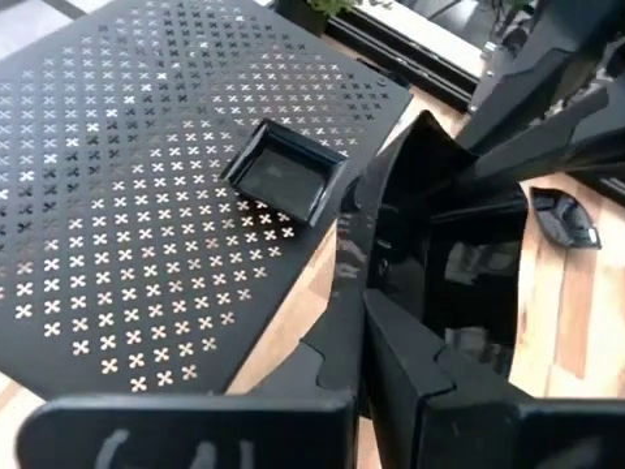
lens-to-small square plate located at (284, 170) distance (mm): 269
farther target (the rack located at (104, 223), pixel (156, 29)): pixel (156, 29)
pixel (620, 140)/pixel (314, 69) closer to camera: pixel (620, 140)
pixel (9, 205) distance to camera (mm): 220
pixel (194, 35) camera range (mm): 318
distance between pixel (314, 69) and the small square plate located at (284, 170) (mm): 111
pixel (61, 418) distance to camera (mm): 35
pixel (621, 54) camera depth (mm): 141
